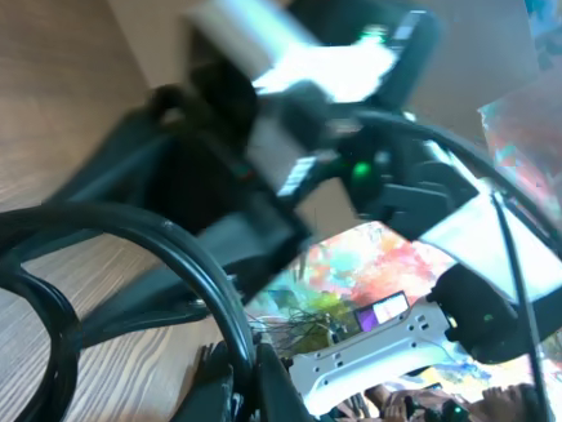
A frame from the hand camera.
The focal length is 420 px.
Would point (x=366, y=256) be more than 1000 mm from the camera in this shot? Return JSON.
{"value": true}
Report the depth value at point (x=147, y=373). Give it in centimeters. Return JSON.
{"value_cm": 49.5}
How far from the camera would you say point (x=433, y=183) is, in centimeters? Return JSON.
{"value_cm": 25.8}
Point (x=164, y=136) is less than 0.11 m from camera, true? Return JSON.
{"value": false}
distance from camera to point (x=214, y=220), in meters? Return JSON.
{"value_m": 0.183}
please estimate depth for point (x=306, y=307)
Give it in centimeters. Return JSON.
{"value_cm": 257.0}
